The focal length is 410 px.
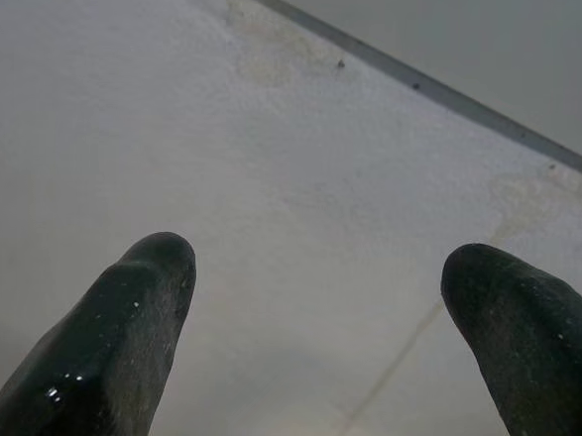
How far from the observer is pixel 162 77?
0.289 metres

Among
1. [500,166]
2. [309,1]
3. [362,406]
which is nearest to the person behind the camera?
[309,1]

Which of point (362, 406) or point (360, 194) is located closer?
point (360, 194)

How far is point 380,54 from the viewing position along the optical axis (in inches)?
10.40

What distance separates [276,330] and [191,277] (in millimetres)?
319

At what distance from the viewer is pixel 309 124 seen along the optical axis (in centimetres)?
29.5

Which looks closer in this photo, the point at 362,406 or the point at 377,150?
the point at 377,150

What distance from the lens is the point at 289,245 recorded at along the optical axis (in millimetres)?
351

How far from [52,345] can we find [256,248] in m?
0.299

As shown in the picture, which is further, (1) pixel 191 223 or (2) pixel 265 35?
(1) pixel 191 223

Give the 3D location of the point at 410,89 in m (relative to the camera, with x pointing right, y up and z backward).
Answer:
(0.082, 0.088, -0.273)

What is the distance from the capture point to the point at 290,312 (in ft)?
1.280

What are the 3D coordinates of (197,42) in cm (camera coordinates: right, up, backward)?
(-6.3, 12.0, -27.4)

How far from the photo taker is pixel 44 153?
33.4 cm

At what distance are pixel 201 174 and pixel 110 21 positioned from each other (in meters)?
0.123

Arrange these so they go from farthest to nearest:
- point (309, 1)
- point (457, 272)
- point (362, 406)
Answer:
1. point (362, 406)
2. point (309, 1)
3. point (457, 272)

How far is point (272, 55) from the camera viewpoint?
0.896 ft

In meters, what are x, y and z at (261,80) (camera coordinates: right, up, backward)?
(-0.021, 0.096, -0.282)

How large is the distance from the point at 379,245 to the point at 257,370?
0.204 m

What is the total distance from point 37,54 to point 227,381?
0.360 m

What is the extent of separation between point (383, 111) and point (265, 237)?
0.143m

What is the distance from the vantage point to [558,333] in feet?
0.210

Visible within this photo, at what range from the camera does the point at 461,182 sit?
0.304 m
